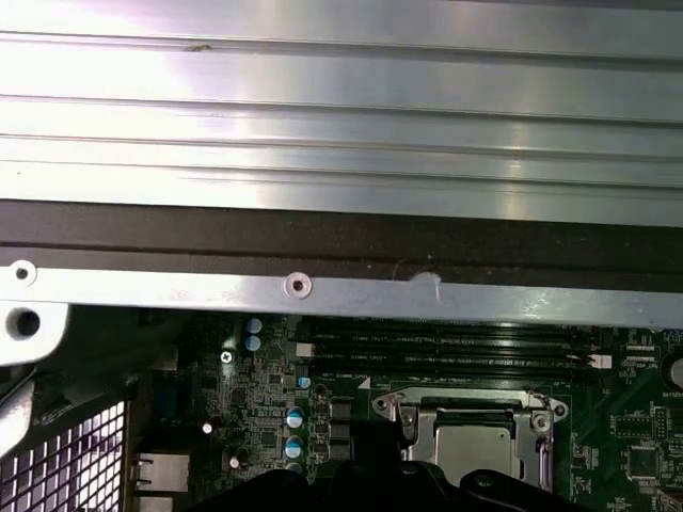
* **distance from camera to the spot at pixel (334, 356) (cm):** 22.0
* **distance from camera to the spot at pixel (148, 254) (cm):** 7.6
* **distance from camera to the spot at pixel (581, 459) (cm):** 22.0
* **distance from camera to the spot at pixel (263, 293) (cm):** 7.6
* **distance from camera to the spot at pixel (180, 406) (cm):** 21.7
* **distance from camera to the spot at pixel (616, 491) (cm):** 21.9
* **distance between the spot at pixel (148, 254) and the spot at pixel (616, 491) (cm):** 26.0
